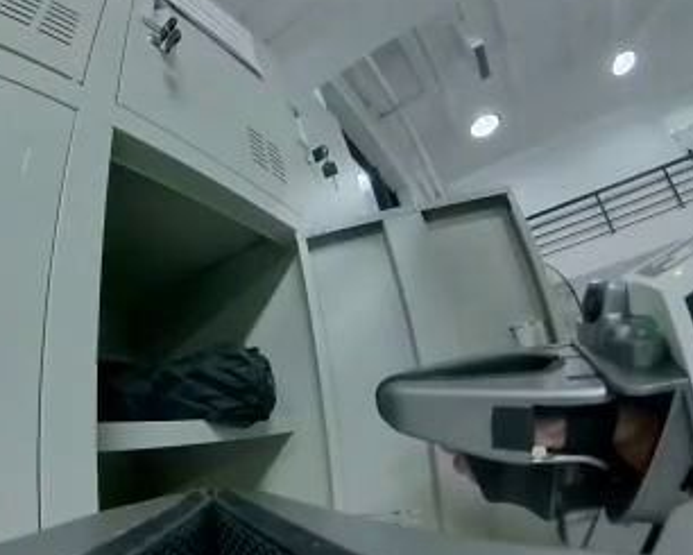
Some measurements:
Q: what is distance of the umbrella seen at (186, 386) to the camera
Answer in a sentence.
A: In this image, the depth of the umbrella seen at (186, 386) is roughly 25 cm.
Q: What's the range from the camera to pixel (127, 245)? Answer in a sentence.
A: Pixel (127, 245) sits 34 cm from the camera.
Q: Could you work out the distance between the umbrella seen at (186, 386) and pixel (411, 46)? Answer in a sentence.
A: Between the umbrella seen at (186, 386) and pixel (411, 46), the distance is 571 cm.
